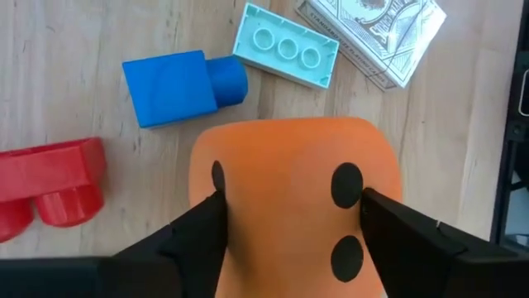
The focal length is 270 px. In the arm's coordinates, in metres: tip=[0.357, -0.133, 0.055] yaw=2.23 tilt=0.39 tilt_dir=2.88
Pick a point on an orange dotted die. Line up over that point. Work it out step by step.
Orange dotted die: at (288, 165)
Where the gripper would land: (291, 198)
Offset right in the image ≈ -0.009 m
Offset up in the image ≈ 0.017 m
Image right, in the arm's axes = (cos(yaw), sin(yaw)) = (cos(2.23), sin(2.23)) = (-0.612, 0.790)
Image up, in the arm's axes = (-sin(yaw), cos(yaw)) = (-0.790, -0.612)
Move = offset right · image right + offset up · image up = -0.009 · (-0.612, 0.790) + 0.017 · (-0.790, -0.612) = (-0.008, -0.018) m
Target = tip + move = (0.357, -0.133) + (-0.008, -0.018) = (0.349, -0.151) m
Length of the move = √((-0.008)² + (-0.018)²) = 0.01970 m
Lined up to begin with (within 0.02 m)? 0.01970 < 0.02, so yes
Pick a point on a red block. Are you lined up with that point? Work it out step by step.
Red block: at (50, 182)
Where the gripper would land: (291, 198)
Offset right in the image ≈ -0.097 m
Offset up in the image ≈ 0.006 m
Image right, in the arm's axes = (cos(yaw), sin(yaw)) = (cos(2.23), sin(2.23)) = (-0.612, 0.790)
Image up, in the arm's axes = (-sin(yaw), cos(yaw)) = (-0.790, -0.612)
Move = offset right · image right + offset up · image up = -0.097 · (-0.612, 0.790) + 0.006 · (-0.790, -0.612) = (0.055, -0.080) m
Target = tip + move = (0.357, -0.133) + (0.055, -0.080) = (0.412, -0.213) m
Length of the move = √(0.055² + (-0.080)²) = 0.097 m
Lined up (within 0.02 m)? 0.097 ≥ 0.02, so no
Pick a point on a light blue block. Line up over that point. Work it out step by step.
Light blue block: at (284, 45)
Where the gripper would land: (291, 198)
Offset right in the image ≈ 0.019 m (measured in the arm's xy plane; from this camera angle, the point appears left of the landing spot)
Offset up in the image ≈ 0.075 m
Image right, in the arm's axes = (cos(yaw), sin(yaw)) = (cos(2.23), sin(2.23)) = (-0.612, 0.790)
Image up, in the arm's axes = (-sin(yaw), cos(yaw)) = (-0.790, -0.612)
Move = offset right · image right + offset up · image up = 0.019 · (-0.612, 0.790) + 0.075 · (-0.790, -0.612) = (-0.071, -0.031) m
Target = tip + move = (0.357, -0.133) + (-0.071, -0.031) = (0.286, -0.164) m
Length of the move = √((-0.071)² + (-0.031)²) = 0.077 m
Lined up to begin with (within 0.02 m)? 0.077 ≥ 0.02, so no
